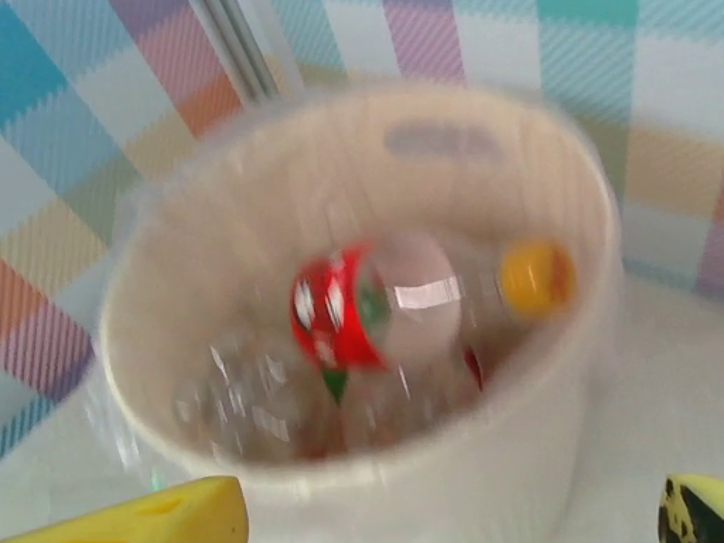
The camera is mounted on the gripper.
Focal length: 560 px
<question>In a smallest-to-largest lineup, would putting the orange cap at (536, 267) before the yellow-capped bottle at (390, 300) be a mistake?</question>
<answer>no</answer>
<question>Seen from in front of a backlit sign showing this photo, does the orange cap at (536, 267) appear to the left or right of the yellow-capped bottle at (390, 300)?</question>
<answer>right</answer>
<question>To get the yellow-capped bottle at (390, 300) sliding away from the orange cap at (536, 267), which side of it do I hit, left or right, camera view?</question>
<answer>right</answer>
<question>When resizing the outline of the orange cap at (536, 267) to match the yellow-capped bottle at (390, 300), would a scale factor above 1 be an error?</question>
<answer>no</answer>
